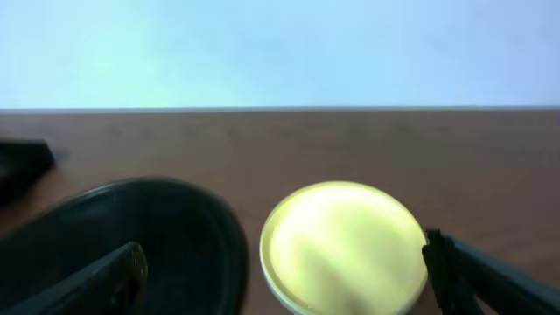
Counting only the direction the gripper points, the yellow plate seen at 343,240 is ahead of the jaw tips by 203 mm.
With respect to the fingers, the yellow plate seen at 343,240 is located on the right.
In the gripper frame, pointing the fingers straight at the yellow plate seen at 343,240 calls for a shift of 80 mm to the right and 167 mm down.
